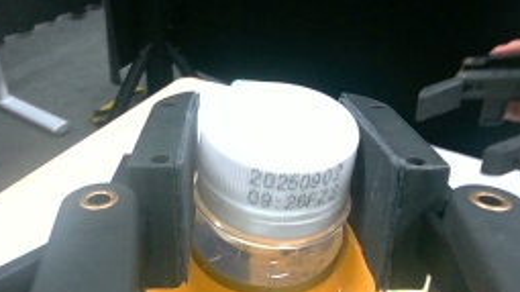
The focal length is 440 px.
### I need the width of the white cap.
Something like 31 mm.

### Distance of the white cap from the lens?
It's about 91 mm away.

